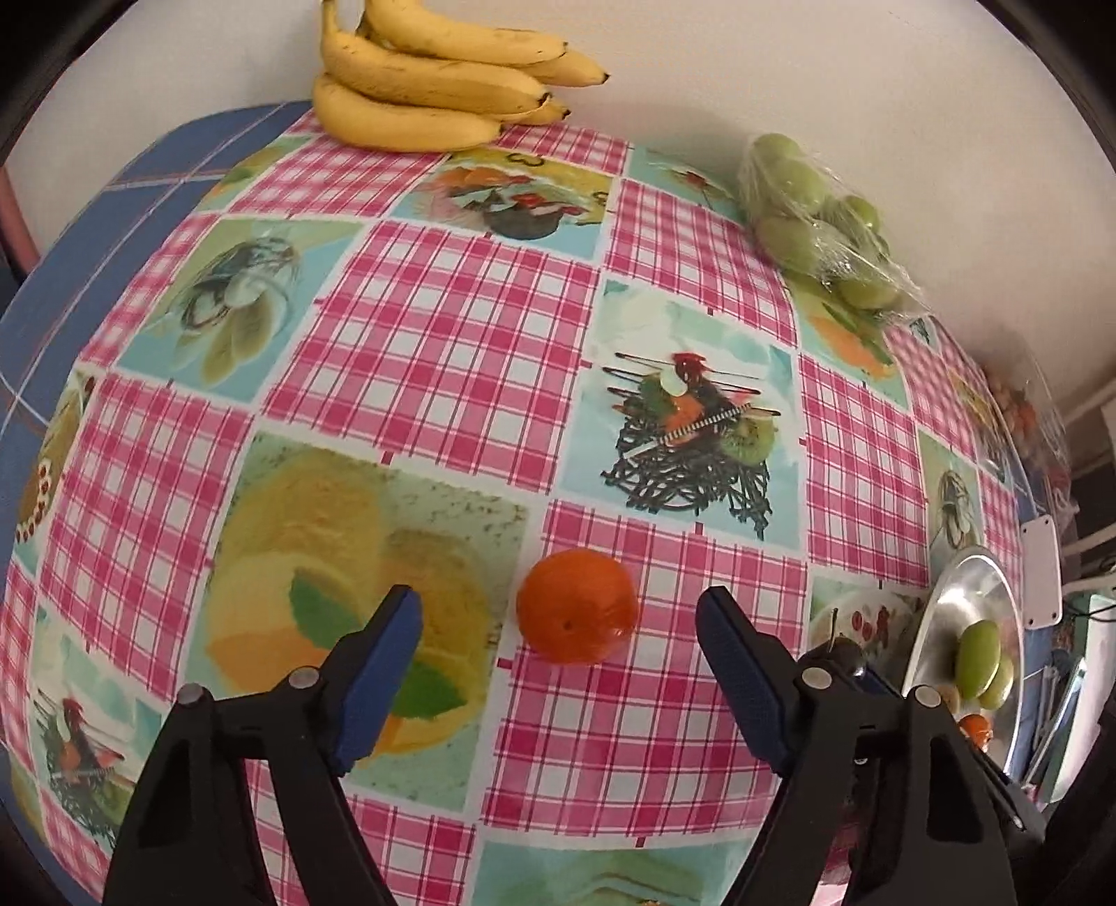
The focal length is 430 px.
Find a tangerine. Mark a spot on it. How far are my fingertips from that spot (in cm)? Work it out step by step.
Where the fingertips would meet: at (555, 590), depth ≈ 13.1 cm
Tangerine: at (575, 602), depth ≈ 11.7 cm
Ahead = object depth − fingertip depth = 11.7 − 13.1 = -1.4 cm
Right of the fingertips ≈ 0.6 cm
Down from the fingertips ≈ 0.0 cm
Distance = √(ahead² + right² + down²) = √((-1.4)² + 0.6² + 0.0²) = 1.5 cm
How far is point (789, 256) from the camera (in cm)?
23.2
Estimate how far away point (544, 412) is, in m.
0.169
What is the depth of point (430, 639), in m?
0.132
